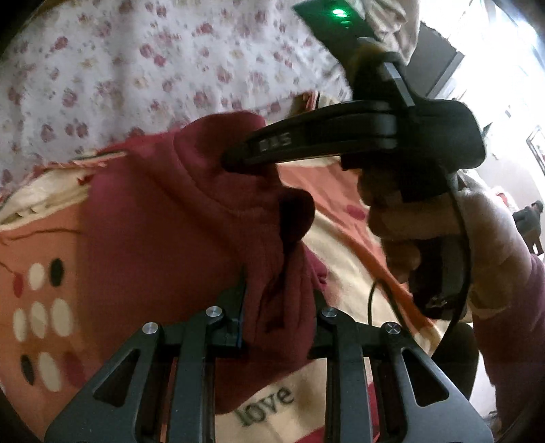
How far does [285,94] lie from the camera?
0.361 metres

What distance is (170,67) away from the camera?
22.8 cm

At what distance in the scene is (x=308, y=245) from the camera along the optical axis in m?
0.243

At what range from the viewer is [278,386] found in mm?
139

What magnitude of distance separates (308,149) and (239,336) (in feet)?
0.245

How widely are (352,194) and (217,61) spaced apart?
327 mm

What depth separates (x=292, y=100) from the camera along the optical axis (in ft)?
1.236

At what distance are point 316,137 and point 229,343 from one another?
3.22 inches

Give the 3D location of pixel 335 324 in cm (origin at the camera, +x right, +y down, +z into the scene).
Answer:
(2.5, 3.8, 7.0)

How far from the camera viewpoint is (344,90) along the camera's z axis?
451 millimetres

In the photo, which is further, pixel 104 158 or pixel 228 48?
pixel 228 48

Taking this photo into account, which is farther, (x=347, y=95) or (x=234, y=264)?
(x=347, y=95)

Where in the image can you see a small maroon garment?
(191, 217)

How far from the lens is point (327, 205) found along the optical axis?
11.62 inches

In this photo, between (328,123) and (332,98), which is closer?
(328,123)

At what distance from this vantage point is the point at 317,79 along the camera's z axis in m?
0.390

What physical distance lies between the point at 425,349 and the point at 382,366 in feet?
0.872

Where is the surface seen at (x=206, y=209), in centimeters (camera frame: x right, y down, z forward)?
(-3.7, -0.9, 12.0)

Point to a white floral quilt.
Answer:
[143, 58]
